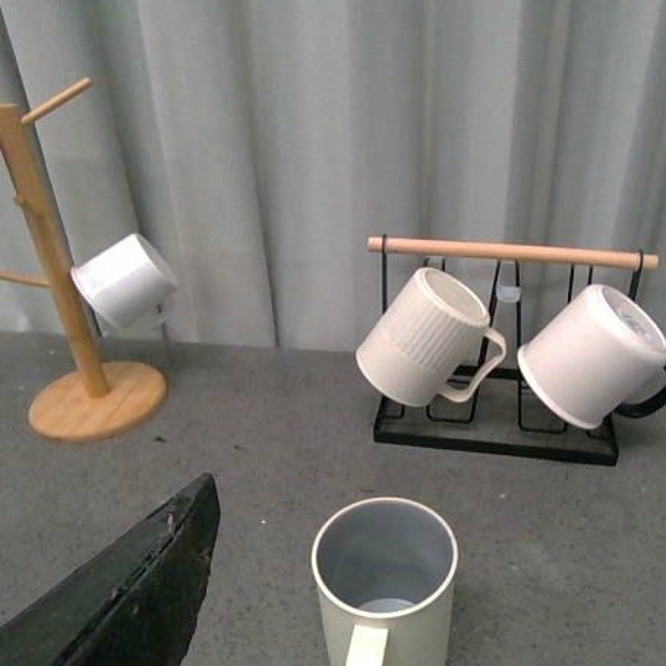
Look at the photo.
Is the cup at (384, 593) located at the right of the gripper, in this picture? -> No.
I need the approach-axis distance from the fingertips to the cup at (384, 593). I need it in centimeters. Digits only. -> 19.1
